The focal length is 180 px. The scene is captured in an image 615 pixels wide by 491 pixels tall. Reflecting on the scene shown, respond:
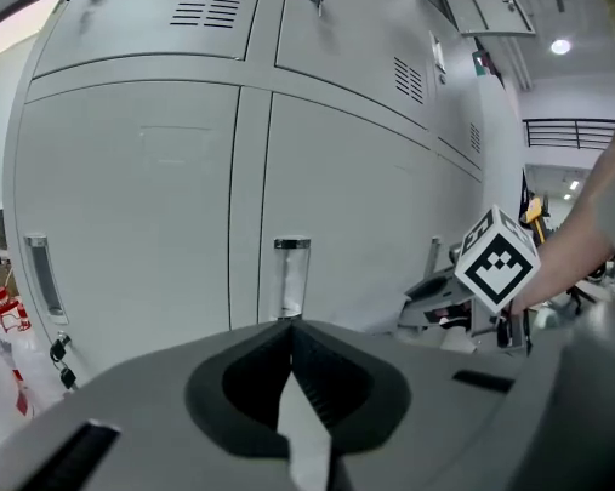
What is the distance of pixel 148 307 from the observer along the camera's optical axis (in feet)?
0.470

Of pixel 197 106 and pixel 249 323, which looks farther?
pixel 249 323

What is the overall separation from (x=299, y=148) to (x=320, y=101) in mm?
62

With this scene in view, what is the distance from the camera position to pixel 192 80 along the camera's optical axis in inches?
4.27

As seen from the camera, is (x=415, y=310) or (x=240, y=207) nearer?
(x=240, y=207)

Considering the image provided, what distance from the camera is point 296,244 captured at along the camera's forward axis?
0.194m

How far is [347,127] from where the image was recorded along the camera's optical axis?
0.184 metres

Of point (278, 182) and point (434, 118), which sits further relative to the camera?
point (434, 118)

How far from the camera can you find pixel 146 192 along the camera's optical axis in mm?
120

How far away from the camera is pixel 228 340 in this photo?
0.081 meters

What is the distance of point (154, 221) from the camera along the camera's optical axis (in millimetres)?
130

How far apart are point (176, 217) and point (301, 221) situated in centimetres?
12.2

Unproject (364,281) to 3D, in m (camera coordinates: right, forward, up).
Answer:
(0.080, 0.252, -0.051)

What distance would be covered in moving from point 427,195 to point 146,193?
0.375 metres

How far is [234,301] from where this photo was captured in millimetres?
181

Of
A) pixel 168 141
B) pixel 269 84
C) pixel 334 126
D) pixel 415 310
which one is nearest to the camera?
pixel 168 141

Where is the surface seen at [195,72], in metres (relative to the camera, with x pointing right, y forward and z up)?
(-0.099, 0.107, 0.159)

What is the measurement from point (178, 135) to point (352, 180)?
185mm

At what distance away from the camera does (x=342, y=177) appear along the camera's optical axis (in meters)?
0.197

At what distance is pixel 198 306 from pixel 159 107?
0.196 meters

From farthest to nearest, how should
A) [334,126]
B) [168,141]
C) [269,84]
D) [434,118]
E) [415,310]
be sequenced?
[434,118]
[415,310]
[334,126]
[269,84]
[168,141]

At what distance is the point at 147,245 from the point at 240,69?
19.1 centimetres

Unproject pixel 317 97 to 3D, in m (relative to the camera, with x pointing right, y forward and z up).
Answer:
(0.014, 0.161, 0.157)
